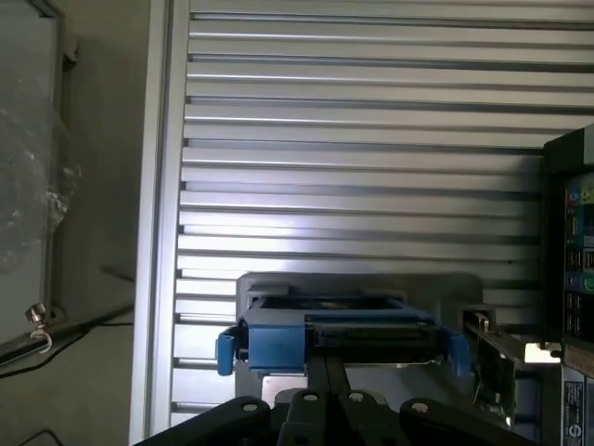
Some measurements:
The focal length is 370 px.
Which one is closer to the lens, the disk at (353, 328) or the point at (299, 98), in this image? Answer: disk at (353, 328)
